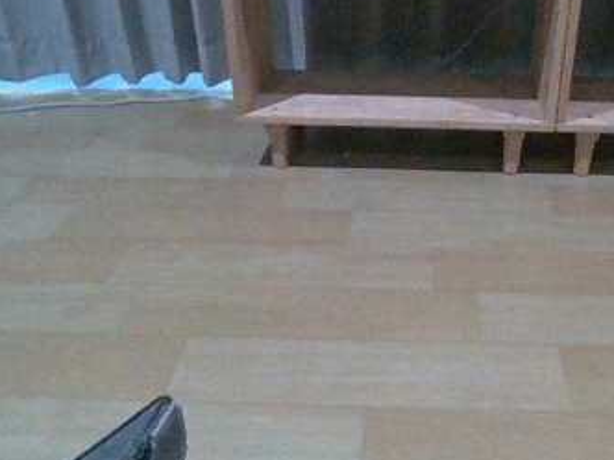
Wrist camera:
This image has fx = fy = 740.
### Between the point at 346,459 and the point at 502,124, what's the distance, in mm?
854mm

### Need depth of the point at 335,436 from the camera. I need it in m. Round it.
0.81m

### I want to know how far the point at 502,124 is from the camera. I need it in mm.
1419mm

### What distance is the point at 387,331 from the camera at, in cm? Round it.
97cm

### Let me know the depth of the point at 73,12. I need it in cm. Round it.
191cm

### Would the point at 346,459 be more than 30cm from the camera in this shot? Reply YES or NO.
YES

